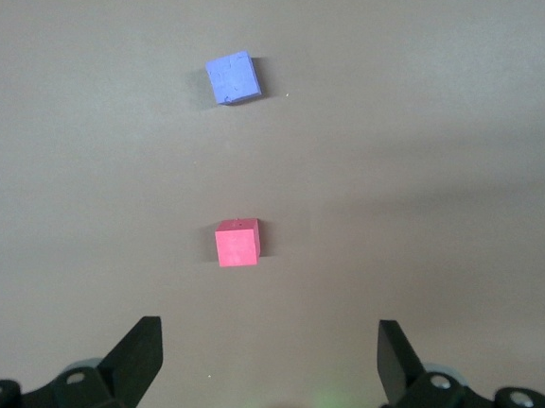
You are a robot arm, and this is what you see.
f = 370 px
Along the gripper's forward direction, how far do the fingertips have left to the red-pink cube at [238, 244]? 15.8 in more.
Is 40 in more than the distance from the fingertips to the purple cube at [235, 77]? yes
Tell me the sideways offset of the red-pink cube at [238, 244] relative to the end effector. Something like 2.9 in left.
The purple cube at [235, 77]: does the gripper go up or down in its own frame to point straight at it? It's up.
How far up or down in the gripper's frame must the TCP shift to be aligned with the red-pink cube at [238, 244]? Move the gripper 1.5 in down.
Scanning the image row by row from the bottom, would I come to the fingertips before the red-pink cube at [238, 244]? Yes.
